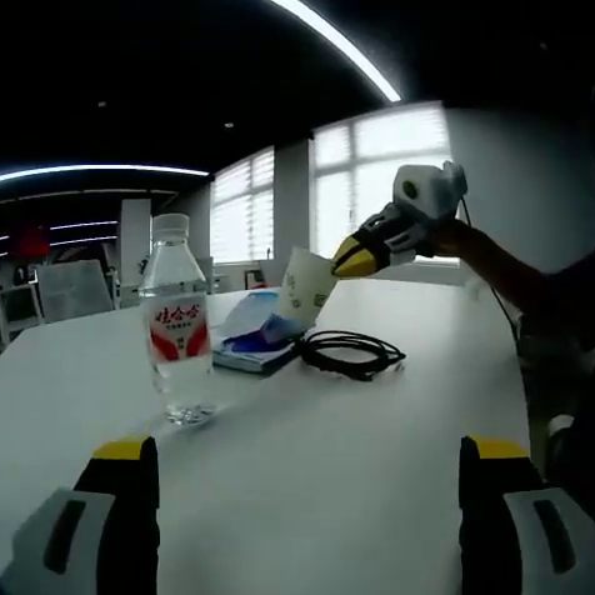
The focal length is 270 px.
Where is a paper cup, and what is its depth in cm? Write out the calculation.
Position in the image: (308, 286)
Endpoints: (292, 319), (318, 256)
Apparent span = √((318 − 292)² + (319 − 256)²) = 68 px
Physical span ≈ 7.9 cm
Depth = focal length × physical span ÷ apparent span = 270 × 7.9 ÷ 68 = 31.4 cm
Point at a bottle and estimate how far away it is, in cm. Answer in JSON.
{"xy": [174, 281], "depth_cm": 17.1}
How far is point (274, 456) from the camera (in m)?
0.17
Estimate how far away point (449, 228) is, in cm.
30.2
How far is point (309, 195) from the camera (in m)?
3.09
